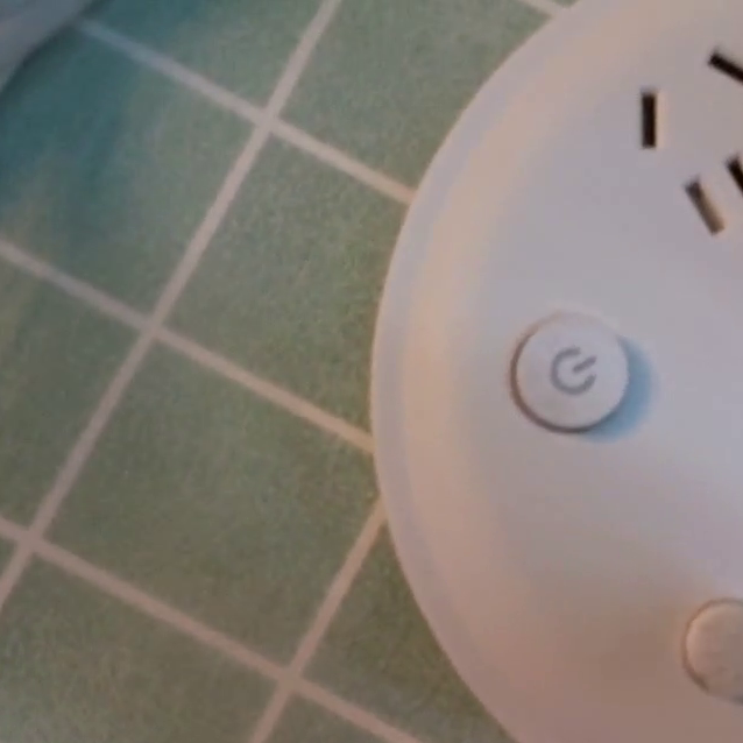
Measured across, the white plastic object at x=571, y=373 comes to 1.5 centimetres.
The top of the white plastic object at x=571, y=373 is 3.3 centimetres above the work surface.
